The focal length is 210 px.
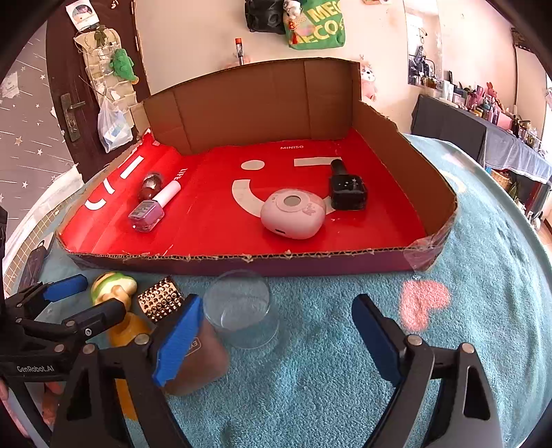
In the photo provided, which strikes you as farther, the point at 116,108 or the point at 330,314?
the point at 116,108

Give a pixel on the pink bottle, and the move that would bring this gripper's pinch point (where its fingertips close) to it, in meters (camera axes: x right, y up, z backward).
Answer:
[146, 210], offset (-0.142, 0.068, -0.068)

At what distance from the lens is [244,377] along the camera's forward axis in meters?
0.104

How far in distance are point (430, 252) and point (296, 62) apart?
0.958 feet

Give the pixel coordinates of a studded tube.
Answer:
(160, 298)

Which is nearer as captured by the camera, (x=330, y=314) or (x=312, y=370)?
(x=312, y=370)

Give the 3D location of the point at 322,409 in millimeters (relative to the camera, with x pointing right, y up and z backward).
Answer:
(25, -92, -85)

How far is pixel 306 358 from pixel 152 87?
1.682 metres

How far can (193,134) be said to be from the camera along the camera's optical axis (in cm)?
31.4

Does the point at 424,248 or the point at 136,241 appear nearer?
the point at 424,248

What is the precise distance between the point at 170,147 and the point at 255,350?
36.4cm

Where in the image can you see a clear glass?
[241,309]

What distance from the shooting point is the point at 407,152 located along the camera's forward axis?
13.3cm

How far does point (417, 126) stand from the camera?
1059 mm

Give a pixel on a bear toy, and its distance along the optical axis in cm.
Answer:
(114, 285), 12.5 cm

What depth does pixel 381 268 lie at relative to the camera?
0.423 feet

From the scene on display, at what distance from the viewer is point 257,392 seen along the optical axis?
9.7 centimetres

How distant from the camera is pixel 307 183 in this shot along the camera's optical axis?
0.751 ft

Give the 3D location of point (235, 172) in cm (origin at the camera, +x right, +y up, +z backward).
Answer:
(-5.3, 8.6, -26.1)

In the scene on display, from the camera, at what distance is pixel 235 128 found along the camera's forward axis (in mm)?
307

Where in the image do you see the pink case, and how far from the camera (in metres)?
(293, 213), 0.158 metres

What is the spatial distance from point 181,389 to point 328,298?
11.0cm
